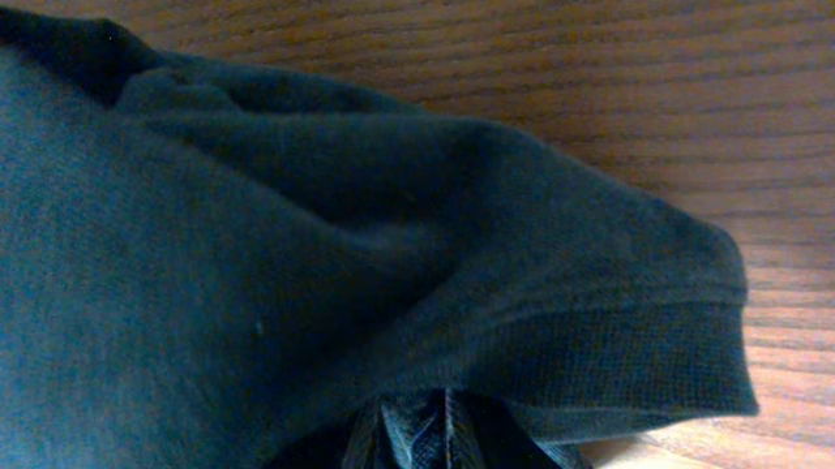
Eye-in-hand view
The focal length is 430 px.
What's the planar correction from the current tool axis to the grey garment near 300,252 in millimeters? Format: JSON Positive means right and down.
Answer: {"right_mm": -22, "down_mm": -33}
